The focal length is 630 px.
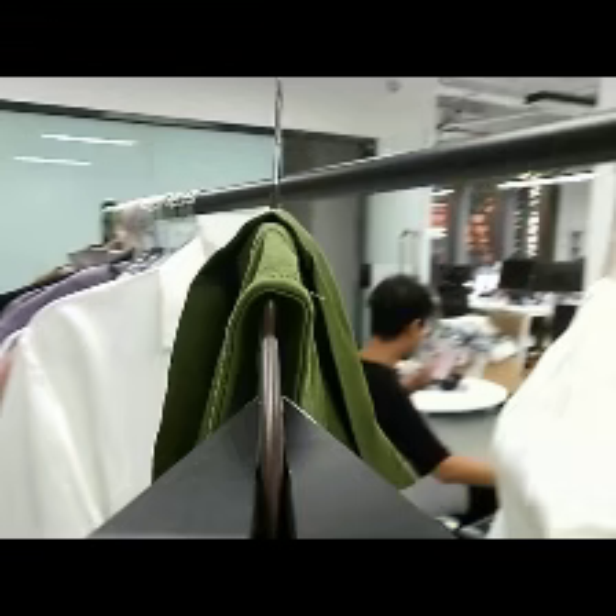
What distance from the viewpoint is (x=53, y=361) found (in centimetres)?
92.2
